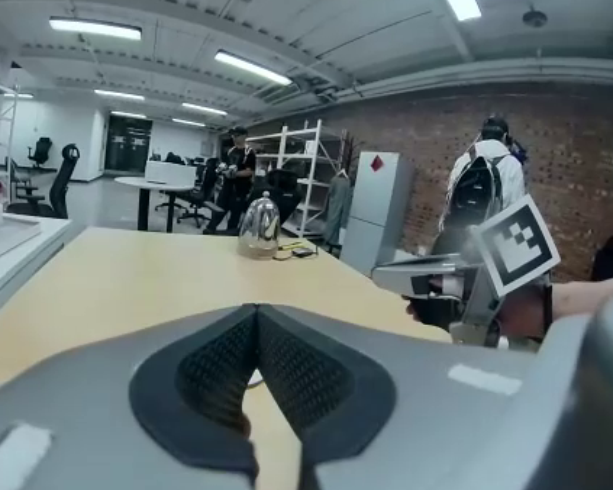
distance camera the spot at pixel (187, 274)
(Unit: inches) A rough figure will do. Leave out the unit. 21
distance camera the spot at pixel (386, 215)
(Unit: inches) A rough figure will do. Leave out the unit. 99
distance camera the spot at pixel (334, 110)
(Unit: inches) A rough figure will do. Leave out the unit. 140
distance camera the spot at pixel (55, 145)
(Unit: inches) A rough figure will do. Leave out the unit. 111
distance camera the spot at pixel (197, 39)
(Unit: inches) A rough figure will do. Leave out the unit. 76
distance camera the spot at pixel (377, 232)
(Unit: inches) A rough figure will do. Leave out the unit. 103
